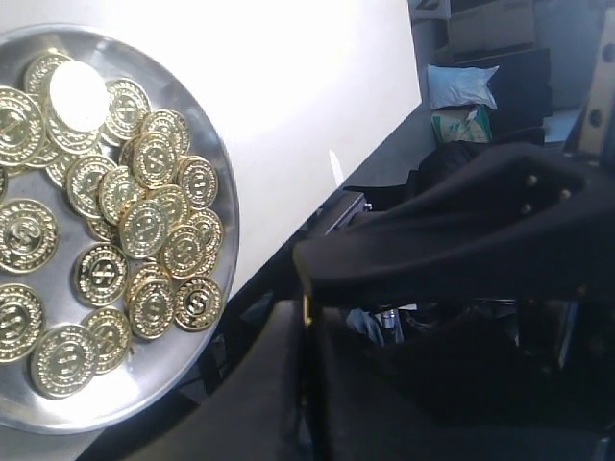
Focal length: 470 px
Operator: Estimate how far from the lens the spot at pixel (545, 31) is. Roughly is fine.
Robot: 3.19 m or so.
Operator: What's the z-distance of the spot at pixel (279, 379) from the camera? Roughly is fine.
Robot: Roughly 0.08 m from the viewpoint.
Operator: Compare the depth of the spot at pixel (194, 275) and the spot at pixel (119, 239); which is closer to the camera?
Robot: Pretty sure it's the spot at pixel (119, 239).
Operator: Less than 2 m between the lens and the spot at pixel (463, 51)?
Robot: No.
Operator: Work out how far the spot at pixel (14, 308) is from the camera's viewpoint. Roughly is fine.
Robot: About 0.22 m from the camera.
Operator: Give the depth of the spot at pixel (444, 444) relative to the camera. Roughly is fine.
Robot: 0.06 m from the camera.
Operator: Kindly provide the distance between the spot at pixel (463, 51) and the spot at pixel (194, 275). Roughly is fine.
Robot: That's roughly 3.50 m.
